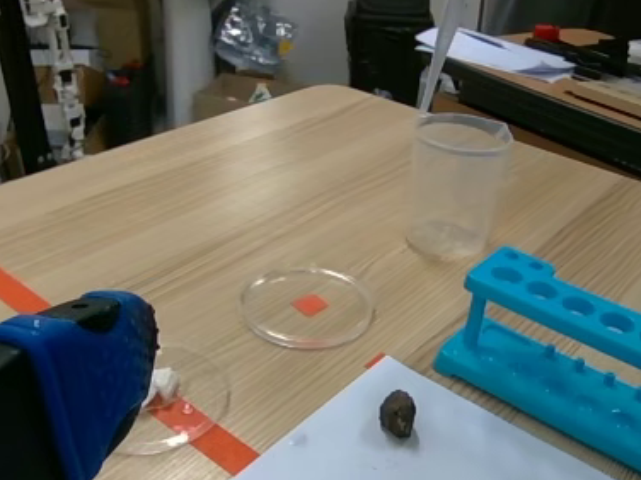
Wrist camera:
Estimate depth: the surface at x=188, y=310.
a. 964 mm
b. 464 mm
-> b. 464 mm
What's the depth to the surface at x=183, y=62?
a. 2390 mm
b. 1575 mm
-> a. 2390 mm
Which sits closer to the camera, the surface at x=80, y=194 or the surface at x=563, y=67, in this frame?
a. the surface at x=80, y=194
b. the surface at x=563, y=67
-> a. the surface at x=80, y=194
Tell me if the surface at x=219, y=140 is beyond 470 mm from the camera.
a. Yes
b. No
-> a. Yes
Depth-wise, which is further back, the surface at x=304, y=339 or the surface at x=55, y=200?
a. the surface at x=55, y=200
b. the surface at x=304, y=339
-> a. the surface at x=55, y=200
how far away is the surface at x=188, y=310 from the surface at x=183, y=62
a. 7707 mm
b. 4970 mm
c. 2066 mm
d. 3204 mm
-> c. 2066 mm
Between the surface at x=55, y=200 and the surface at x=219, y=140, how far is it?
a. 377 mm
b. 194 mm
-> b. 194 mm
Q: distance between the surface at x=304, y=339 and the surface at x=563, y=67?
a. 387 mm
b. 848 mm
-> b. 848 mm
